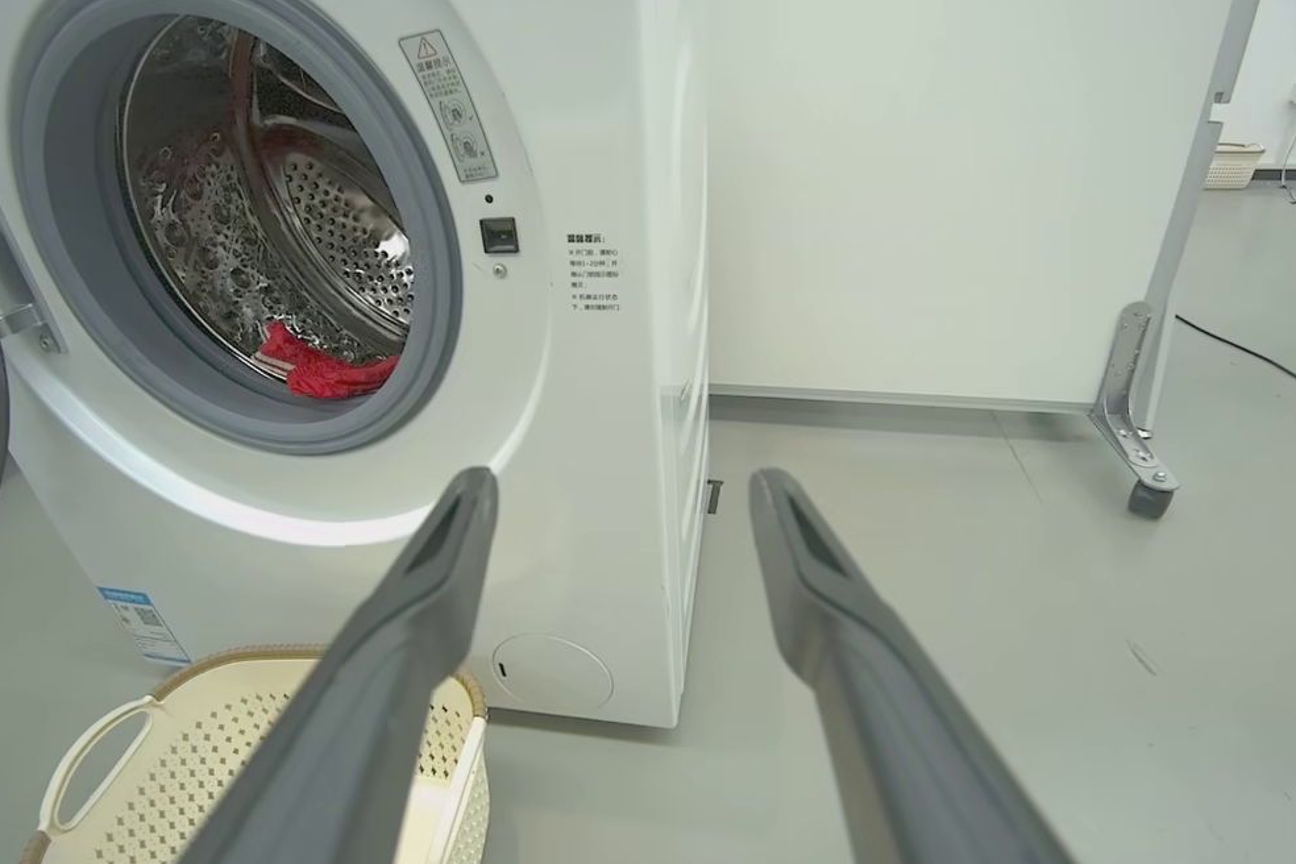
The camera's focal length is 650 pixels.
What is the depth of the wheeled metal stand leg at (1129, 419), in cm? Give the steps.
True size ≈ 24.2 cm
Edge pixels: (1115, 330), (1144, 515)
Size in pixels = √((1144 − 1115)² + (515 − 330)²) = 187 px
Depth = focal length × true size ÷ size in pixels = 650 × 24.2 ÷ 187 = 84.1 cm
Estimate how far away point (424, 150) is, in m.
0.359
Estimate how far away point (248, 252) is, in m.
0.713
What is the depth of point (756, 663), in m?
0.642
